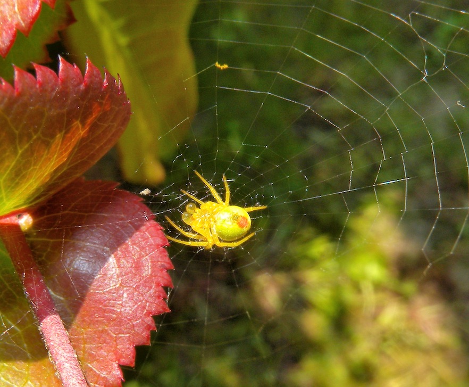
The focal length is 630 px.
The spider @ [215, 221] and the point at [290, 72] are 2.4cm apart.
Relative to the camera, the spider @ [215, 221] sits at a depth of 6.5cm.
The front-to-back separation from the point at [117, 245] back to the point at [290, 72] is 3.4cm.
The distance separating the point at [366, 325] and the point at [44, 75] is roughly 5.6cm.
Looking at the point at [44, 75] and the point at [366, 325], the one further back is the point at [366, 325].
